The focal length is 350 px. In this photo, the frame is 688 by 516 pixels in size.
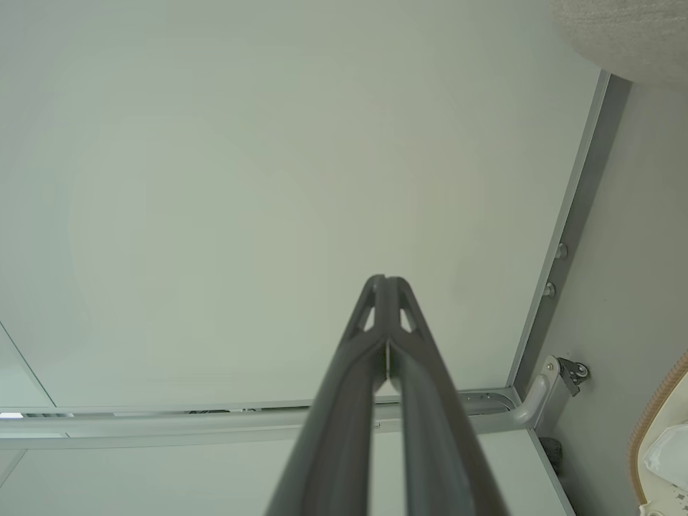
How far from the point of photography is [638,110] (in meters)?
0.538

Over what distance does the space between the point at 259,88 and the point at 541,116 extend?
47.0cm

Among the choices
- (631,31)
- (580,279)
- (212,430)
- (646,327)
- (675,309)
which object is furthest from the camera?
(212,430)

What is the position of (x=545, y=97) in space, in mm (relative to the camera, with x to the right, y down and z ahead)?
(338, -269, 553)

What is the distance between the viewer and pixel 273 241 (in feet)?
2.248

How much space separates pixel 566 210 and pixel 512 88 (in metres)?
0.267

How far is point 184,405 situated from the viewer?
2.979 feet

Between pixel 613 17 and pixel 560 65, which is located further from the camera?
pixel 560 65

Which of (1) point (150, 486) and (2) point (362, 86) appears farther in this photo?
(1) point (150, 486)

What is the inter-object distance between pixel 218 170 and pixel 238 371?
1.568 ft

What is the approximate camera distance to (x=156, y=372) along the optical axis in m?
0.844

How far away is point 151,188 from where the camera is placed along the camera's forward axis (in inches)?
24.76

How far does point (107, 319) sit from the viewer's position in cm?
75.9

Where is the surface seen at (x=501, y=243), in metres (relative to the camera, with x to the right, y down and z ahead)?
(0.322, -0.030, 0.692)

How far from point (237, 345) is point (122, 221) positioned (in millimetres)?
341

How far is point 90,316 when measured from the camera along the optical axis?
0.753 m

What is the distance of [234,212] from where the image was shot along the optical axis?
2.152 feet

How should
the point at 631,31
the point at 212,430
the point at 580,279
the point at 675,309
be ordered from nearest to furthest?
the point at 631,31 < the point at 675,309 < the point at 580,279 < the point at 212,430

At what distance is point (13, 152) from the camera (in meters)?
0.590

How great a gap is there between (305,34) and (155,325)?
0.638 metres

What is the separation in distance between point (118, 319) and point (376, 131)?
0.648 m

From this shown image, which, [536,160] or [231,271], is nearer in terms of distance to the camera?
[536,160]

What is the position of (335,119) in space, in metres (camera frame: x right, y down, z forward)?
(-0.013, -0.230, 0.581)
